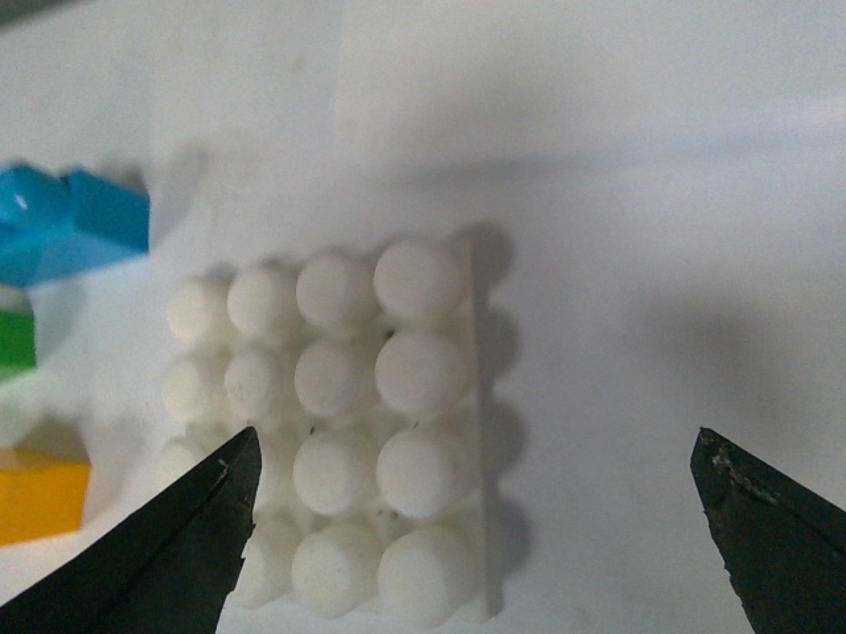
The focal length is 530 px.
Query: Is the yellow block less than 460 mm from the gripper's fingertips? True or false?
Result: true
